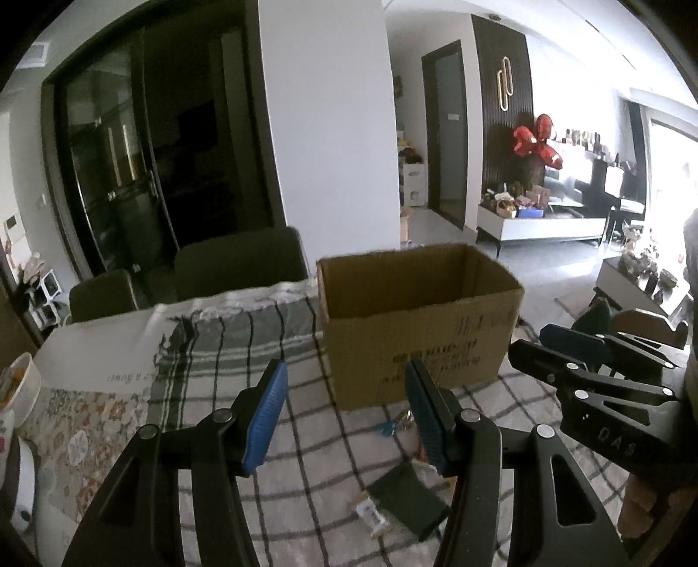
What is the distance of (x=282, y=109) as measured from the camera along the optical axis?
965 millimetres

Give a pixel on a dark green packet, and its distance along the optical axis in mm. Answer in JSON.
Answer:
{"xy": [407, 502], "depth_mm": 212}

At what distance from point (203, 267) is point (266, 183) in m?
0.714

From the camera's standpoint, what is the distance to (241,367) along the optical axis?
1.324 feet

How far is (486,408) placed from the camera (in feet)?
0.980

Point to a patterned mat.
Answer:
(82, 436)

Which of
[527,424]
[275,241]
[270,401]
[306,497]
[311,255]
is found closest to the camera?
[270,401]

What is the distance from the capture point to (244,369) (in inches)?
15.79

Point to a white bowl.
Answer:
(17, 383)

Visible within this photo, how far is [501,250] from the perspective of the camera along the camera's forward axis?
7.130 ft

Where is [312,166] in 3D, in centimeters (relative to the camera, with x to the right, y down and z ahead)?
(-15.7, -60.8, 114.7)

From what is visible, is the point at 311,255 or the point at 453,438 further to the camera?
the point at 311,255

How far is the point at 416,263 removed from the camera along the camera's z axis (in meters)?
0.379

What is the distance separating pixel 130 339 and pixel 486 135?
8.698 ft

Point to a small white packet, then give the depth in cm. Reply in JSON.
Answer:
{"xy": [371, 516], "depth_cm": 20.2}

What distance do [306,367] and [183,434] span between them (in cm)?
33.5

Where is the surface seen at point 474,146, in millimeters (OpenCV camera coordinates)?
(1181, -1386, 1986)

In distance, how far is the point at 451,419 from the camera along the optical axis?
0.253 feet

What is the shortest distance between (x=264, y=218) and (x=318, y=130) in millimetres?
547

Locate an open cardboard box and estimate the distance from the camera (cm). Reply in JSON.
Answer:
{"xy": [419, 322], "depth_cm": 25.3}

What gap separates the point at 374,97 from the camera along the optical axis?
3.276 feet

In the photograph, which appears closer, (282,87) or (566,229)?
(282,87)
